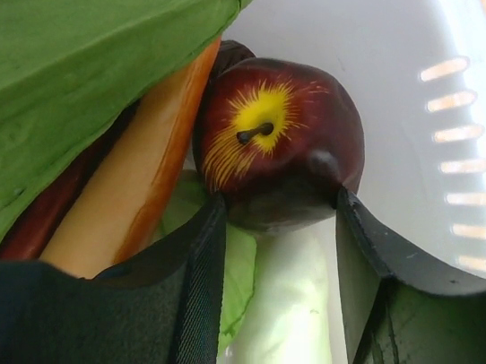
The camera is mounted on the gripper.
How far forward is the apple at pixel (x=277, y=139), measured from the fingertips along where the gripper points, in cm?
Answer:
Close to 0.6 cm.
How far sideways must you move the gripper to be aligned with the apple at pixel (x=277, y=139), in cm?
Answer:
For the apple at pixel (x=277, y=139): 0.3 cm left.
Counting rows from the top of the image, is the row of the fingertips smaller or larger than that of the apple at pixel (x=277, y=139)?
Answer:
The row number is larger for the fingertips.
